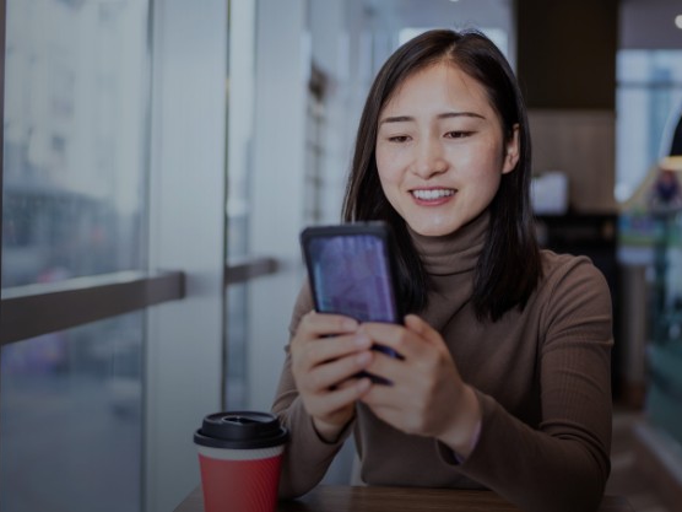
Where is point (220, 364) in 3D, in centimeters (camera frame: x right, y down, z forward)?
(-30, 27, 239)

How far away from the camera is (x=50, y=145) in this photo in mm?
1786

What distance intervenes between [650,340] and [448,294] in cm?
459

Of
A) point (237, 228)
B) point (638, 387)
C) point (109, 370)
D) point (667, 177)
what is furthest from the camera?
point (667, 177)

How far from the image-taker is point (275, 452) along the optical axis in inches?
42.4

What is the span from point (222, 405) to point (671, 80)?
1050 centimetres

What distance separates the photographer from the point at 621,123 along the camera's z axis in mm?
11997

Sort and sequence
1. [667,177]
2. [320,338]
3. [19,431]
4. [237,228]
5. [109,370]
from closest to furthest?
[320,338] < [19,431] < [109,370] < [237,228] < [667,177]

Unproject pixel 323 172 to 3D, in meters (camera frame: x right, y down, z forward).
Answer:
(-0.10, -0.49, 5.65)

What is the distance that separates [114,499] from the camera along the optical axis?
221 cm

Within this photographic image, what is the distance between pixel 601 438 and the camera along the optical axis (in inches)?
47.6

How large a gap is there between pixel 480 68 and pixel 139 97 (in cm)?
119

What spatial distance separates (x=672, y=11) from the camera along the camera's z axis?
9692 mm

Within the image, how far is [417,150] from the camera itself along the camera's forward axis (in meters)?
1.30

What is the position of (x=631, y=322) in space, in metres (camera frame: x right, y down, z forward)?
(2.22, 0.51, 7.39)

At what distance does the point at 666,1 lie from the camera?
9.36 metres

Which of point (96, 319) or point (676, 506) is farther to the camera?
point (676, 506)

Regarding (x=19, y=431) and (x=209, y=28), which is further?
(x=209, y=28)

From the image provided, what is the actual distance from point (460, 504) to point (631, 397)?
21.1 ft

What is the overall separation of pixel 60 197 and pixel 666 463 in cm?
371

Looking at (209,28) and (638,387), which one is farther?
(638,387)

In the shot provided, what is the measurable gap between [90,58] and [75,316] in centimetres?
62

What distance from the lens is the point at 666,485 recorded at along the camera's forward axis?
14.9ft
